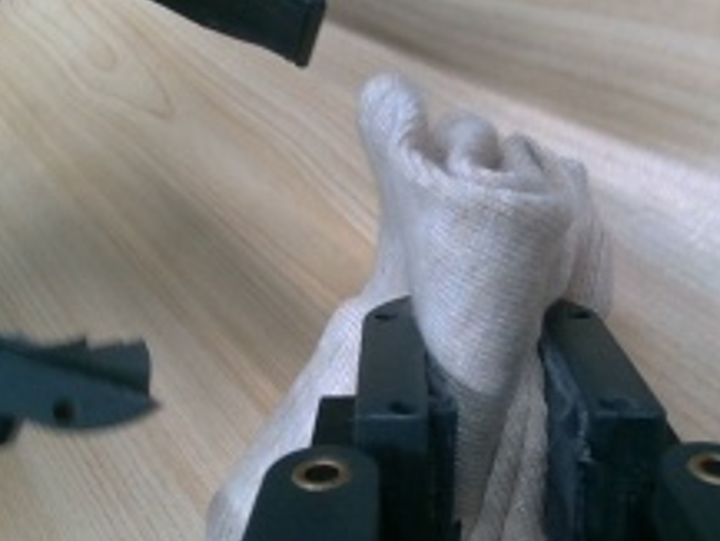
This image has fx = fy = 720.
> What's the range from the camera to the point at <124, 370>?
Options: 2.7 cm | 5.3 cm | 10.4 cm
10.4 cm
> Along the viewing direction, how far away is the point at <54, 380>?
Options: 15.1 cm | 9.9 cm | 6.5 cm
9.9 cm
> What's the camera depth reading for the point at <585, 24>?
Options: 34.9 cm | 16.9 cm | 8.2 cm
16.9 cm
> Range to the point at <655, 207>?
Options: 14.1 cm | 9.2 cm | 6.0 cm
14.1 cm
